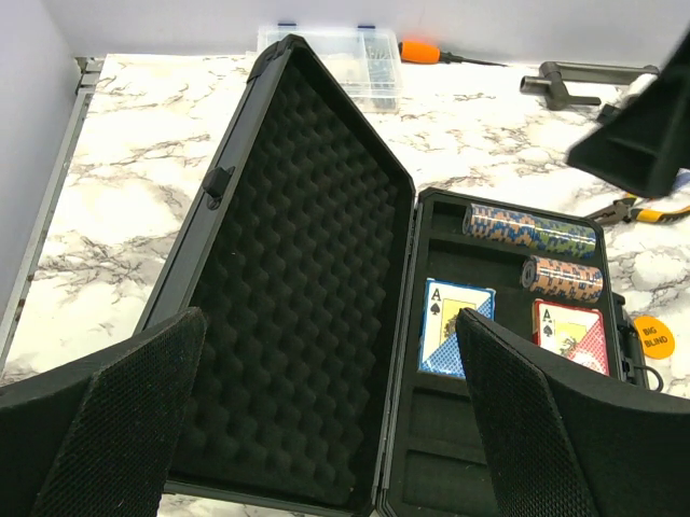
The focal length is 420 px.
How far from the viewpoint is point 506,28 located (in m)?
0.640

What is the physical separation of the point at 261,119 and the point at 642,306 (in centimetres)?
46.8

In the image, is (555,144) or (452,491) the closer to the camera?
(452,491)

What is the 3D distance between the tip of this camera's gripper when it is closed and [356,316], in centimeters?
22.8

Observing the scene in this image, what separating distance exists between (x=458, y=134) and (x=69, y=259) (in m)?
0.511

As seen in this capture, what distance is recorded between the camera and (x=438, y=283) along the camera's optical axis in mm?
408

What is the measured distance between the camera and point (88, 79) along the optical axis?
615 mm

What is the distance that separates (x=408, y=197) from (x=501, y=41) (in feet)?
1.254

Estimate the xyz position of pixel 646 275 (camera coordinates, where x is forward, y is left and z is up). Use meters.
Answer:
(0.504, -0.359, -0.014)

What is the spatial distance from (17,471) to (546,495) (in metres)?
0.096

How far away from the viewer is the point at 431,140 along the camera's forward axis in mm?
583

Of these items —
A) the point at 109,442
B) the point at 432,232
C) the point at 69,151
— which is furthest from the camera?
the point at 69,151

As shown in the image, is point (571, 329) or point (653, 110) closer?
point (653, 110)

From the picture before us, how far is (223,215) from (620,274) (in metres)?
0.474

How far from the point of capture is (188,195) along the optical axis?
0.509 meters

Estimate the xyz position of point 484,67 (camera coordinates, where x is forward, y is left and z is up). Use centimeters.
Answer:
(66.7, -21.6, 31.3)

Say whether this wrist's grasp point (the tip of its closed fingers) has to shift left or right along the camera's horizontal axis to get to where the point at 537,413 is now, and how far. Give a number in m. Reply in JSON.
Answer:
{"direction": "right", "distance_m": 0.046}

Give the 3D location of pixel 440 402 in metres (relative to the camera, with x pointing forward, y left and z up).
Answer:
(0.373, -0.081, -0.123)

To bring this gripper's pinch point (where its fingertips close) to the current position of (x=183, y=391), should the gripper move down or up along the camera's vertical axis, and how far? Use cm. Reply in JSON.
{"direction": "down", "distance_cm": 2.1}

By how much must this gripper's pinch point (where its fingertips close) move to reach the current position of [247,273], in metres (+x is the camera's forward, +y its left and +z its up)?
(0.140, 0.062, 0.013)

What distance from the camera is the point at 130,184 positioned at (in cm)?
51.0

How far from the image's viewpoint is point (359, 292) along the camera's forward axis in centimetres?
38.5

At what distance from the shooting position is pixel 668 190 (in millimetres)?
236

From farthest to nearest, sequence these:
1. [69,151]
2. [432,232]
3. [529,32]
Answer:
[529,32] > [69,151] > [432,232]

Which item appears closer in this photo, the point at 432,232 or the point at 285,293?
the point at 285,293

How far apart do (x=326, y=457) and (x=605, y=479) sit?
293mm

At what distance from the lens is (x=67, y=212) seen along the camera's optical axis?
19.09 inches
